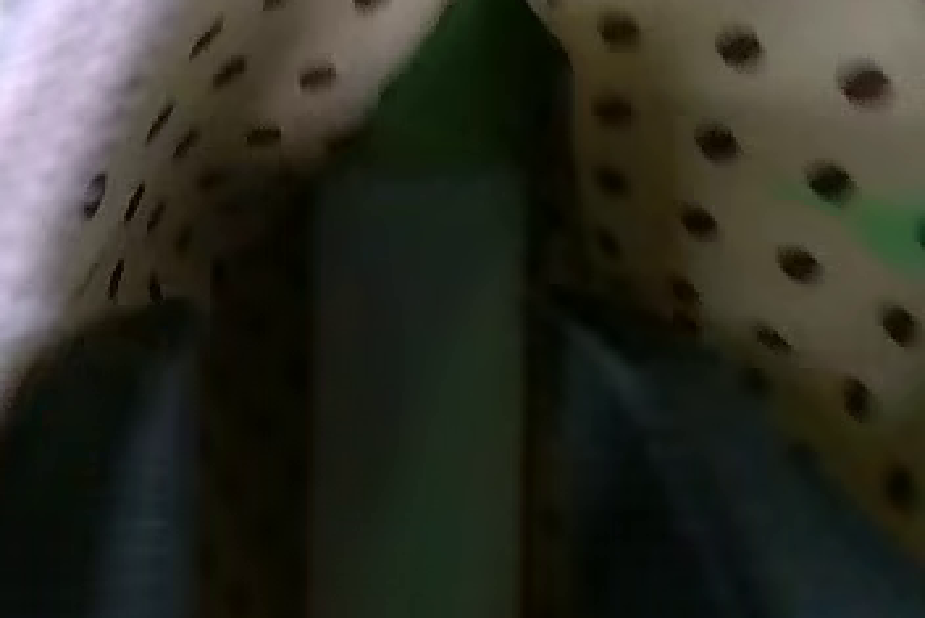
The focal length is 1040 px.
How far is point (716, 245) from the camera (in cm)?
9.2
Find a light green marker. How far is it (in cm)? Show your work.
Location: (416, 558)
Opposite edges: (313, 384), (523, 395)
Span in pixels = √((523 - 313)² + (395 - 384)²) = 210 px
Real span ≈ 2.0 cm
Distance from the camera = focal length · real span / span in pixels = 1040 · 2.0 / 210 = 9.9 cm
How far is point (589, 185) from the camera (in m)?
0.099
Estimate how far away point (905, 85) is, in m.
0.079
